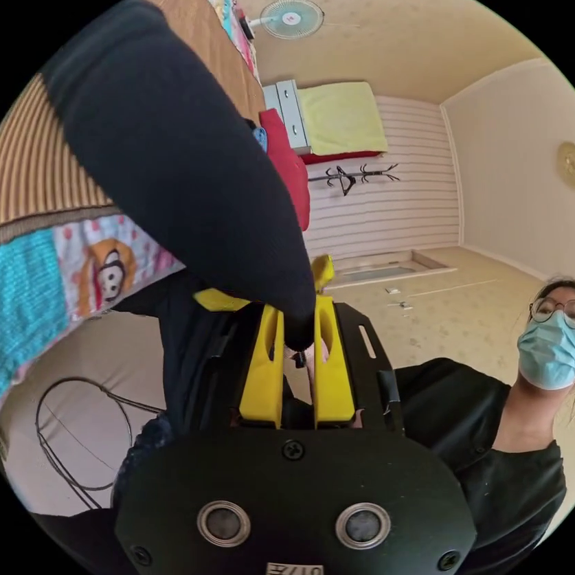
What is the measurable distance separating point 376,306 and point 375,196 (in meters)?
1.72

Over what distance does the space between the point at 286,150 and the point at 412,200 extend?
258.8cm

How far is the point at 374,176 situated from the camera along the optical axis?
2115 millimetres

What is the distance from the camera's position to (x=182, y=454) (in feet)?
0.13

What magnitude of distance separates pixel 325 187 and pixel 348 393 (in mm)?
2594

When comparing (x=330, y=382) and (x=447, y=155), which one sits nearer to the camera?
(x=330, y=382)

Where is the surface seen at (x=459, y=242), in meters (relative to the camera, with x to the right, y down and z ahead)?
(2.742, -0.774, 2.326)

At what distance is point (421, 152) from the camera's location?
1.93m

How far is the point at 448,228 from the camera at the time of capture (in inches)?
89.90

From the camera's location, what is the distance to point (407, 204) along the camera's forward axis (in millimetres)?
2238

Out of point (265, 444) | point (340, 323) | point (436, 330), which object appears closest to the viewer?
point (265, 444)

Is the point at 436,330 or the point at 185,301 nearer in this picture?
the point at 185,301

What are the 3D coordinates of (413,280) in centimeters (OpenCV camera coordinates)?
(113.2, -7.5, 153.1)

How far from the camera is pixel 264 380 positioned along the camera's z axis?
7.1 cm

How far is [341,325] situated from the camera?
0.315 ft

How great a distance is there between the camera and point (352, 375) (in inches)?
2.80

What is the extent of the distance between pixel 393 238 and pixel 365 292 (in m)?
1.43

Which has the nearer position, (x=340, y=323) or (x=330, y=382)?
(x=330, y=382)

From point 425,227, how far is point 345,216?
4.123 feet

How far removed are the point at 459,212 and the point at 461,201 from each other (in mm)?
181

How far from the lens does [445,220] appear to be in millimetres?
2248

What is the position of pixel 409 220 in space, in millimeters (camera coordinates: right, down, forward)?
(1703, -978, 2321)

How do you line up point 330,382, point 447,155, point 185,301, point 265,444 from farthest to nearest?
1. point 447,155
2. point 185,301
3. point 330,382
4. point 265,444
